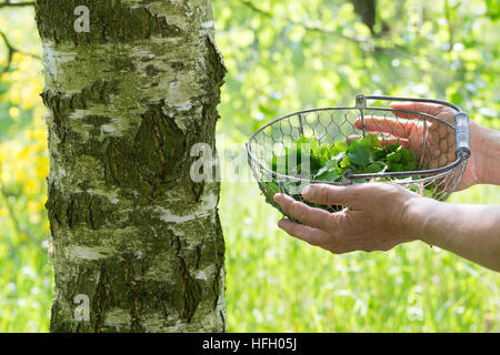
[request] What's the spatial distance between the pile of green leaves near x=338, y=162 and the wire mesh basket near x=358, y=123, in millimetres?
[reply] approximately 134 millimetres
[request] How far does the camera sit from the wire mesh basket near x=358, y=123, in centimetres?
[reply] approximately 102.1 centimetres
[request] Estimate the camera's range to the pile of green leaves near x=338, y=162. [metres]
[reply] approximately 0.904 metres
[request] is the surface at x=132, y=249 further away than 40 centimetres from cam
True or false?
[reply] true
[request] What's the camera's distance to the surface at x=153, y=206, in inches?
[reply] approximately 32.8 inches
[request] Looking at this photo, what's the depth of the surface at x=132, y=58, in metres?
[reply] approximately 0.803 metres
